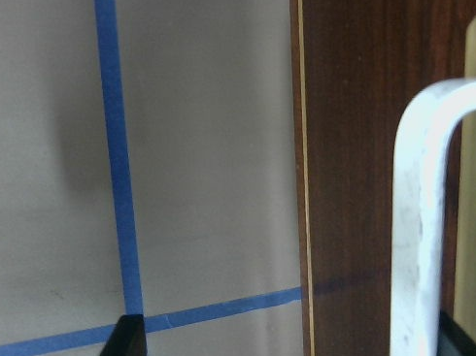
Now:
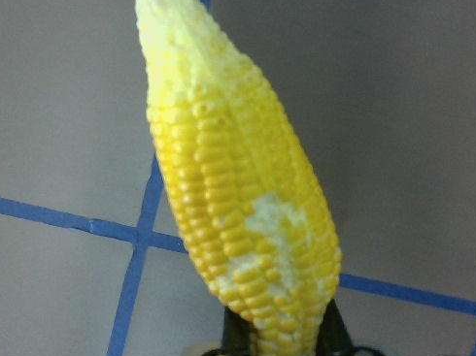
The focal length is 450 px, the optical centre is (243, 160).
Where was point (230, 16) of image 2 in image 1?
out of view
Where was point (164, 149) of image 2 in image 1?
out of view
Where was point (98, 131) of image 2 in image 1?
out of view
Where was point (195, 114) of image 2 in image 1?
out of view
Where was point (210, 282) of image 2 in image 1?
out of view
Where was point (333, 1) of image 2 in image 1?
out of view
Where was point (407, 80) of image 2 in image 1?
out of view
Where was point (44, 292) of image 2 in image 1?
out of view
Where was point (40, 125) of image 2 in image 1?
out of view
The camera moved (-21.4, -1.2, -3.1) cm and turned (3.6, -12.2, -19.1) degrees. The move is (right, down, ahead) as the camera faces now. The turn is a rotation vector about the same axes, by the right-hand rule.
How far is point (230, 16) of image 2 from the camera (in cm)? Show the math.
Match in image 1: out of view, so can't triangulate
Depth ≈ 25.9 cm
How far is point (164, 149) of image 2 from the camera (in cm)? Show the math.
Match in image 1: out of view, so can't triangulate
Depth ≈ 12.2 cm
